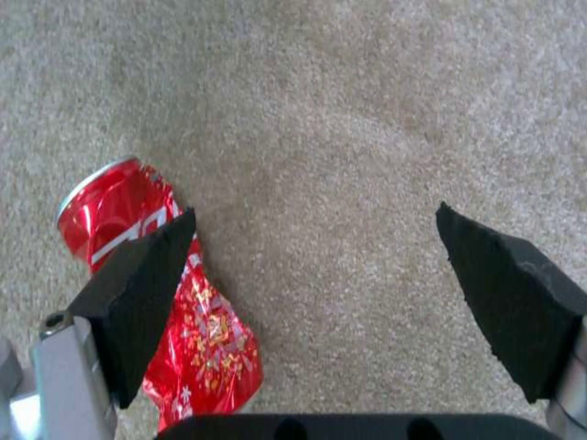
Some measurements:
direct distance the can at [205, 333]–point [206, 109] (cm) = 11.6
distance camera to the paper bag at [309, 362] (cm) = Not in the image.
